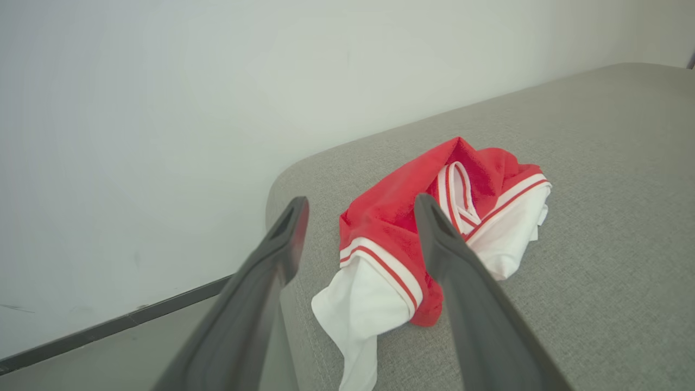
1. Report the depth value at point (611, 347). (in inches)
7.5 inches or so.
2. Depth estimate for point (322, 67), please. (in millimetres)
460 millimetres.
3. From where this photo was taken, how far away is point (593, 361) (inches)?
I'd estimate 7.3 inches.
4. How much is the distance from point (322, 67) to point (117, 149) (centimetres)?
Roughly 37.3 centimetres.
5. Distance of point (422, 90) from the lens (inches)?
Roughly 21.5 inches.
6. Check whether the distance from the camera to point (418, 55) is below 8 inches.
no
